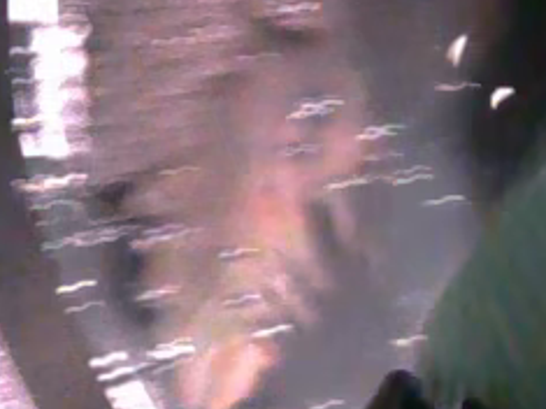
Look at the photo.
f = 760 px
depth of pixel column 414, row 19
96 millimetres
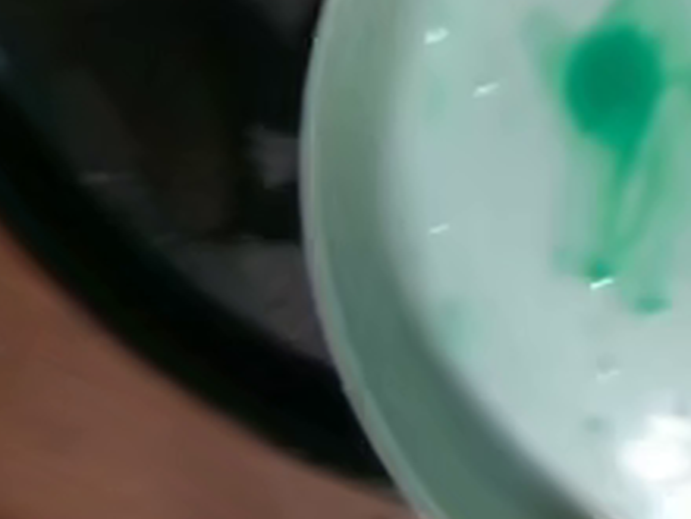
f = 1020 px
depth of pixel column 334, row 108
204 millimetres
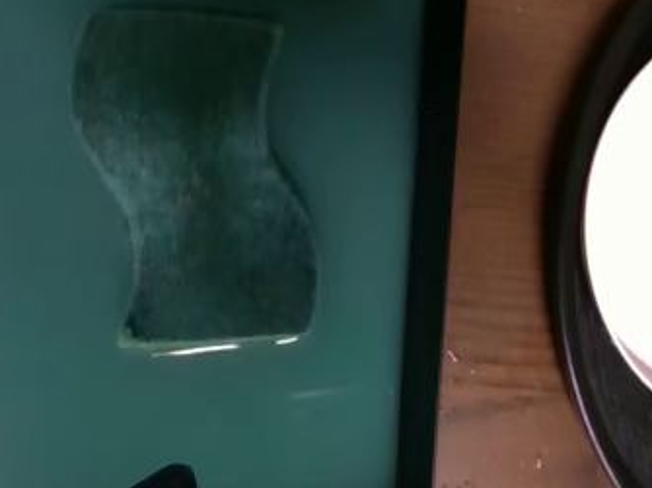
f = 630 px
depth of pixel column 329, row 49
258 millimetres
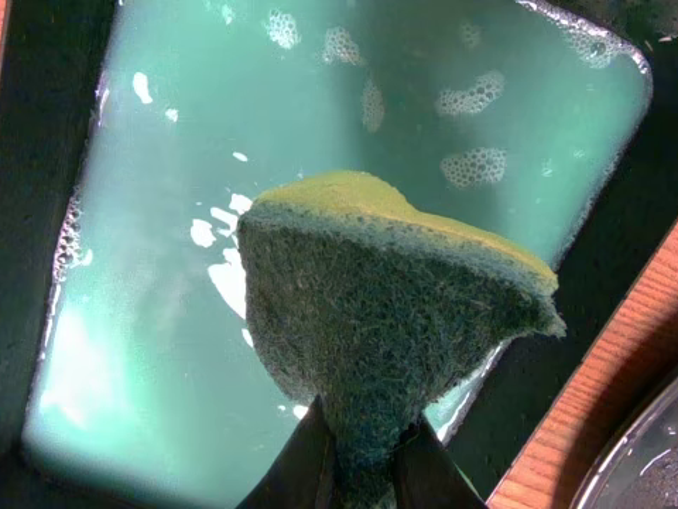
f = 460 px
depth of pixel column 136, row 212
176 millimetres
